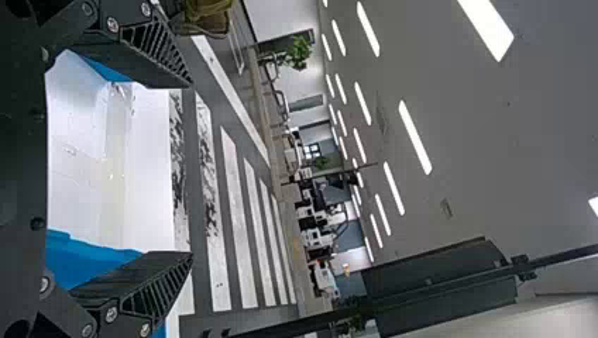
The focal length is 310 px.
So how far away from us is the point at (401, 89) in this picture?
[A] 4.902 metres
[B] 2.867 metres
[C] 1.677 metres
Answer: A
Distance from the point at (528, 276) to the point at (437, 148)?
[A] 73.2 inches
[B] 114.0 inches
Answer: B
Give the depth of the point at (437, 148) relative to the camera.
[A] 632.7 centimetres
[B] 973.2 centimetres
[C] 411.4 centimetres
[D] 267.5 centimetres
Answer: C
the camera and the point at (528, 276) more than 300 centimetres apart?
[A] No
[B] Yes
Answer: A
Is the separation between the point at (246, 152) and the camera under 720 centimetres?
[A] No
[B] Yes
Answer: B
